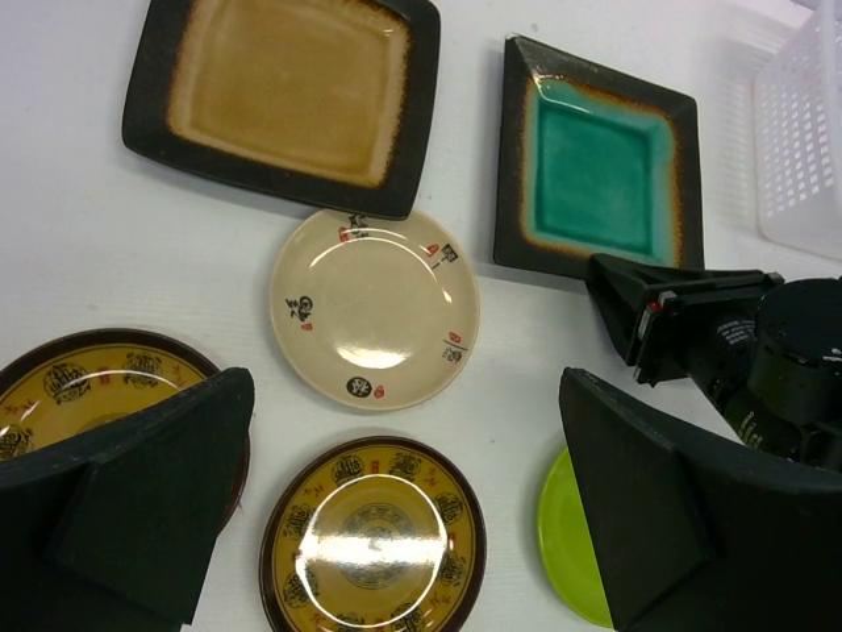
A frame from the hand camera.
Looking at the image, how far left or right of the fingertips is the brown-gold round plate @ x=372, y=547? Tell me briefly.
Answer: Best guess: 2.8 cm left.
Report fingertip-to-amber square plate @ x=296, y=99 range. Tell me briefly.
Answer: 29.8 cm away.
The lime green plate @ x=569, y=556, left of the hand or right of it? Tell me briefly.
Answer: Right, judging by the image.
